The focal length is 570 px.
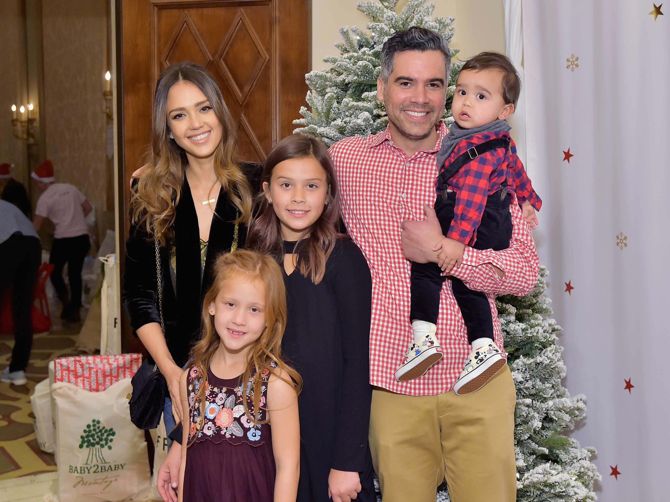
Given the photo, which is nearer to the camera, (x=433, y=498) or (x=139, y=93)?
(x=433, y=498)

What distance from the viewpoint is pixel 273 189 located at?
1.55 metres

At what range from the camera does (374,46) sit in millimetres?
2094

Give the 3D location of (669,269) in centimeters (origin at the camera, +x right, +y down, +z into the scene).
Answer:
(112, 6, 192)

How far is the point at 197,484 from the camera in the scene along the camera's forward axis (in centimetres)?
143

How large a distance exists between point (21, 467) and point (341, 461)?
102 inches

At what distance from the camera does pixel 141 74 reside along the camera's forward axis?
2986 millimetres

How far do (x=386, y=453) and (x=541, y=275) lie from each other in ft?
3.15

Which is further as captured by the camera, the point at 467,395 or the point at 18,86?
the point at 18,86

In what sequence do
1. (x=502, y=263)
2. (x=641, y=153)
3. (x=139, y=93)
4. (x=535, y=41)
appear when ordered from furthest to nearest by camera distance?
(x=139, y=93)
(x=535, y=41)
(x=641, y=153)
(x=502, y=263)

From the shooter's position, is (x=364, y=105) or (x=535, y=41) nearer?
(x=364, y=105)

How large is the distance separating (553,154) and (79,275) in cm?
273

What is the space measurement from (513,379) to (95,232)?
2626 millimetres

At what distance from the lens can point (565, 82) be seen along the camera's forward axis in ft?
7.74

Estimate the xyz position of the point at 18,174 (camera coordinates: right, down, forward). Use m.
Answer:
(-1.83, -0.45, 3.35)

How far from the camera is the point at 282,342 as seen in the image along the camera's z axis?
1486mm

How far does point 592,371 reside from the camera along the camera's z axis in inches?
88.7

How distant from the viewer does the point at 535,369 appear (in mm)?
2010

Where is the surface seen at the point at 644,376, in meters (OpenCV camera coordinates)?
(1.10, 0.45, 2.02)

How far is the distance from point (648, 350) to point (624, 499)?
0.59 metres

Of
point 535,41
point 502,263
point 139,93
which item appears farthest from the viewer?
point 139,93

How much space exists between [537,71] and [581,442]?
1.57 m

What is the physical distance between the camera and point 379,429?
5.09 ft
